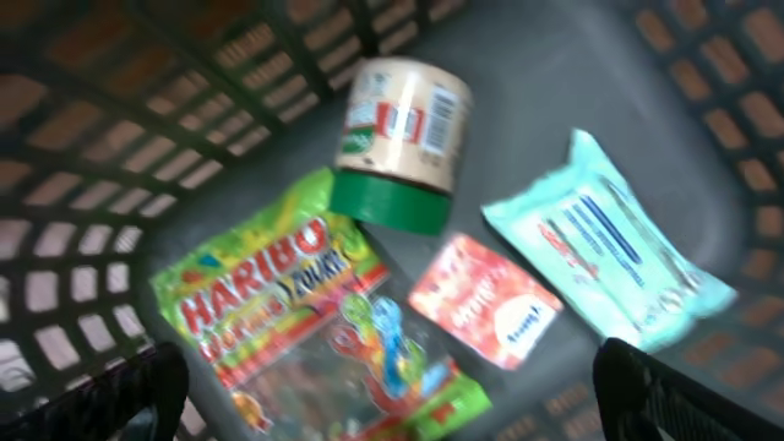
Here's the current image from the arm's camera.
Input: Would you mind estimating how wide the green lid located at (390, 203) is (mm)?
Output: ~22 mm
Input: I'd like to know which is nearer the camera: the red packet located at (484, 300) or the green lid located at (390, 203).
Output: the green lid
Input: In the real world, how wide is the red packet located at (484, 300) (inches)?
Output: ~2.9 in
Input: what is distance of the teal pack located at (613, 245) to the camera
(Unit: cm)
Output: ~22.2 cm
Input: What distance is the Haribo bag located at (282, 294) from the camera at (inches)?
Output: ~9.3 in
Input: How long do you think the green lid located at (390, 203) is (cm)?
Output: ~6.2 cm
